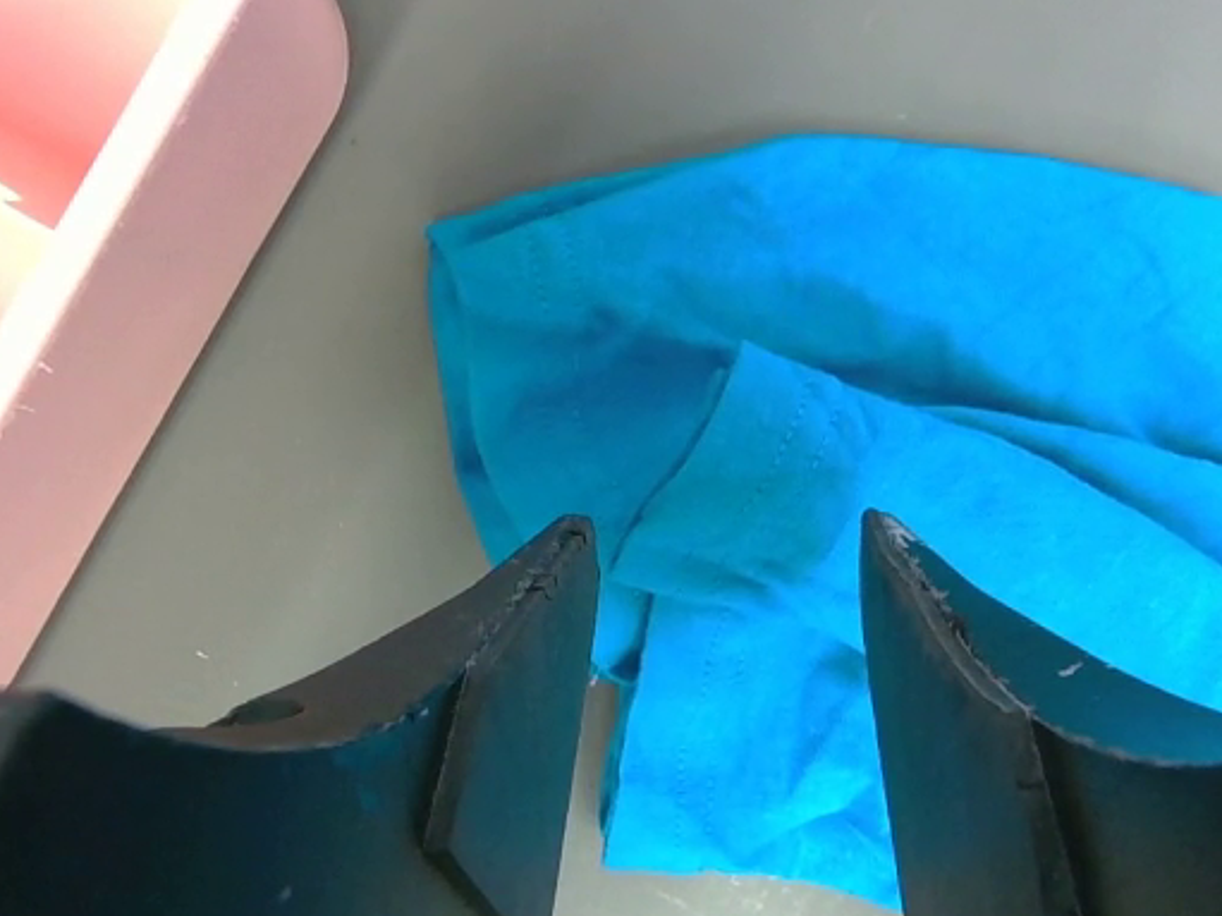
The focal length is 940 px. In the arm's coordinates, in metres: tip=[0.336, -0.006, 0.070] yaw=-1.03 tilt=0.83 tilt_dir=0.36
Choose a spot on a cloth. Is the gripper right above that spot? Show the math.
Cloth: pixel (1074, 369)
Spot straight below the gripper: (693, 507)
Gap right in the picture: about 0.087 m
Gap up in the picture: about 0.027 m
Picture right, in the arm's axes = (cos(yaw), sin(yaw)) = (cos(-1.03), sin(-1.03)) = (0.515, -0.857)
Picture up, in the arm's axes = (-sin(yaw), cos(yaw)) = (0.857, 0.515)
Move = gap right * picture right + gap up * picture up = 0.087 * (0.515, -0.857) + 0.027 * (0.857, 0.515) = (0.068, -0.061) m
New position = tip + move = (0.336, -0.006) + (0.068, -0.061) = (0.404, -0.067) m
Distance to move = sqrt(0.068^2 + (-0.061)^2) = 0.091 m
Lined up (within 0.02 m)? 0.091 >= 0.02, so no
